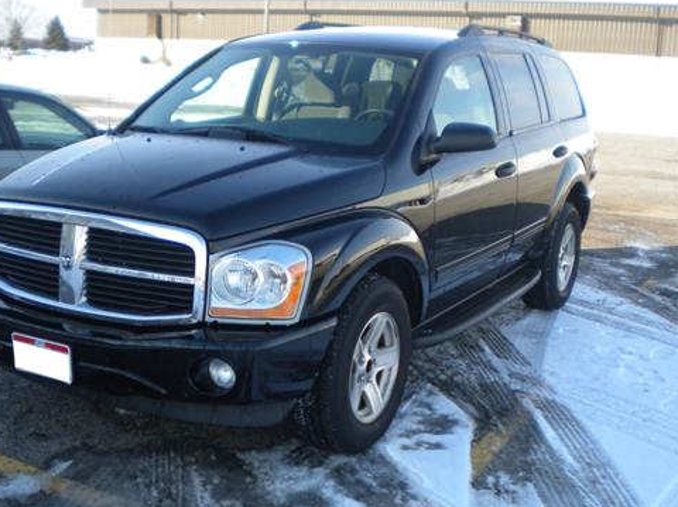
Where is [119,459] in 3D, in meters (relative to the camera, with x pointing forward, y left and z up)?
(3.94, 0.99, -0.92)

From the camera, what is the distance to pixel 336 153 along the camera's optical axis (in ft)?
13.8

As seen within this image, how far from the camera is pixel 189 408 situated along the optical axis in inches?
137

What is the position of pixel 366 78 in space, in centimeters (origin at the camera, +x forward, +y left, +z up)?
(465, -15, 93)

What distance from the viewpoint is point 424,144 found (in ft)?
14.3

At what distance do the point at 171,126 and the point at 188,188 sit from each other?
1237 mm

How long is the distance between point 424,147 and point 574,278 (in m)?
2.75

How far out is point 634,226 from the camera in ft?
32.0

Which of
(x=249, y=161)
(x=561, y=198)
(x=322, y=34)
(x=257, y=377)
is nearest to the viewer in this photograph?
(x=257, y=377)

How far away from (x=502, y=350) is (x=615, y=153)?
1266cm

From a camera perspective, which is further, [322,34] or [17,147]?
[17,147]

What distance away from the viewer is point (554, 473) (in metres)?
3.91

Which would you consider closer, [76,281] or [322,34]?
[76,281]

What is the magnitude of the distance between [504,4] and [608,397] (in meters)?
42.6

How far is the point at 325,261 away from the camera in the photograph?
356cm

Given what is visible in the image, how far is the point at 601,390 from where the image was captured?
4896 mm

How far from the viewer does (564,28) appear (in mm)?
44133

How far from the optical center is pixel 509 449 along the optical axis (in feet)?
13.6

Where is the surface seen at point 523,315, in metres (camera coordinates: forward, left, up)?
(6.32, -1.32, -0.44)

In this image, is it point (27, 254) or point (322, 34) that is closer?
point (27, 254)

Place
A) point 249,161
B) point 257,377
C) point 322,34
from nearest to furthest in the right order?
point 257,377 → point 249,161 → point 322,34

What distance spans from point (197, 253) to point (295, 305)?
438 millimetres

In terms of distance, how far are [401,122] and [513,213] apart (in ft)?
4.34
